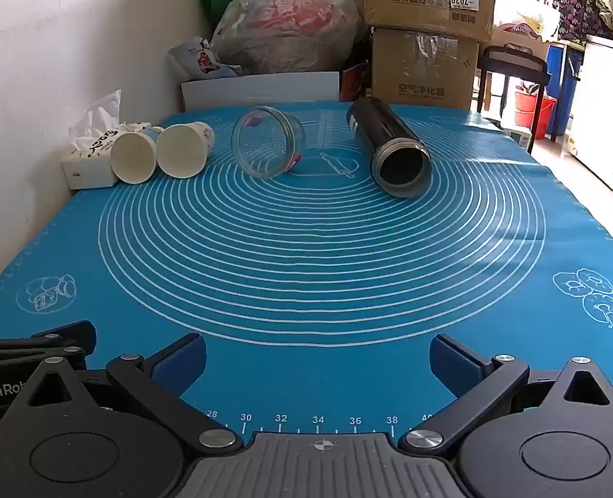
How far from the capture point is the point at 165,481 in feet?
0.14

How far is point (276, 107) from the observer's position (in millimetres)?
677

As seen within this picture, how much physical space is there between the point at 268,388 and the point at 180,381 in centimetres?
9.2

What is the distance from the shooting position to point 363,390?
0.18 metres

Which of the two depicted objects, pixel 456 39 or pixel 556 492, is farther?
pixel 456 39

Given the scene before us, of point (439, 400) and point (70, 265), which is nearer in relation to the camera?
point (439, 400)

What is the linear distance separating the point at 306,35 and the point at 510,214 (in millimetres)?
601

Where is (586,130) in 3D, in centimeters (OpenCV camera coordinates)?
(176.2, -77.2, 160.5)

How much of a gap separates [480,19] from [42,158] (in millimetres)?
783

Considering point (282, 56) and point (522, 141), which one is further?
point (522, 141)

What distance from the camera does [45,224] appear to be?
0.38 metres

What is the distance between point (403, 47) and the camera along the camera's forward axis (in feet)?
2.17

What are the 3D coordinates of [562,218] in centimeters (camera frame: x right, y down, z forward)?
(28.6, -3.6, 31.7)

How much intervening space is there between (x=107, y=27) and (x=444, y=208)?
0.60 m

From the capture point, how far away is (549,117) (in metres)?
1.91

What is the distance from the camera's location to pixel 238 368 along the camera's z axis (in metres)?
0.20

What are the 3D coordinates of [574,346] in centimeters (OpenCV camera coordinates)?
(18.8, 6.8, 18.6)

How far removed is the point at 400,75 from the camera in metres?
0.70

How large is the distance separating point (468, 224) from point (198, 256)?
0.25 meters

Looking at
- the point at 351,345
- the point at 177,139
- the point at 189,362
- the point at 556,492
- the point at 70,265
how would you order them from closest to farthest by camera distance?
the point at 556,492 → the point at 189,362 → the point at 351,345 → the point at 70,265 → the point at 177,139

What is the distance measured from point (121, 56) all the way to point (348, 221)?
524 millimetres

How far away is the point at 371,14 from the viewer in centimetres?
56.3

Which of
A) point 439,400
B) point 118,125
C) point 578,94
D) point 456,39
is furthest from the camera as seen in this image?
point 578,94
